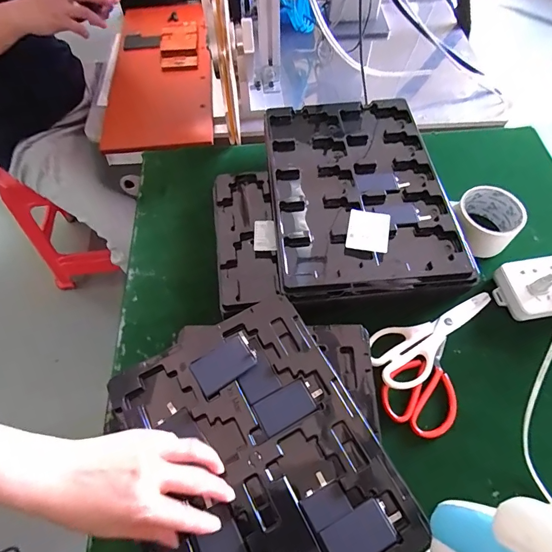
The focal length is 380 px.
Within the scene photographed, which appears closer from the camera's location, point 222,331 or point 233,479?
point 233,479

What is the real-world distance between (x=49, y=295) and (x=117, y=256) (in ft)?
4.146

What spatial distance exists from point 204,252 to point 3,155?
2.651 ft

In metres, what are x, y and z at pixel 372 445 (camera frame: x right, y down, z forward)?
(0.095, 0.167, 0.379)

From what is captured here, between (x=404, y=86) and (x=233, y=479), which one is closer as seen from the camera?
(x=233, y=479)

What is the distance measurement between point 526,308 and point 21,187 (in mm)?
1159

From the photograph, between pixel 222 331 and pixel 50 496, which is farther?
pixel 222 331

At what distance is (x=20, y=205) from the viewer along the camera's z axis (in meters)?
1.075

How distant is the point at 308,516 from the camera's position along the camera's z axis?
350mm

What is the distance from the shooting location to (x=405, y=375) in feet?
1.531

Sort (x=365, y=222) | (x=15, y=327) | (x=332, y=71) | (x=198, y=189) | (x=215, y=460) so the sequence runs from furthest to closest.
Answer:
(x=15, y=327), (x=332, y=71), (x=198, y=189), (x=365, y=222), (x=215, y=460)

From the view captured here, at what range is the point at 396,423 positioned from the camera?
1.440ft

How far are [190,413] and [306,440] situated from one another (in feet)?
0.399

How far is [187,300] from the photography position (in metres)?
0.520

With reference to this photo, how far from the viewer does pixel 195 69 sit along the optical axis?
850 mm

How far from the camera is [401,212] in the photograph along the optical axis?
513mm

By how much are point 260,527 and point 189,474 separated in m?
0.090

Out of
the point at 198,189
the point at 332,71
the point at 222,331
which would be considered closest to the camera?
the point at 222,331

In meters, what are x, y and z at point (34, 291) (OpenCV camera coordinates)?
(-1.224, 0.079, 1.939)

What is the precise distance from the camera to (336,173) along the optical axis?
0.557 m

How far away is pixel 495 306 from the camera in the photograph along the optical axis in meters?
0.522

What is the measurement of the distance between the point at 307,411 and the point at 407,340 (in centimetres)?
17.0

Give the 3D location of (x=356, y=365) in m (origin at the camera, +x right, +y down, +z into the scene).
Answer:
(0.090, 0.099, 0.427)
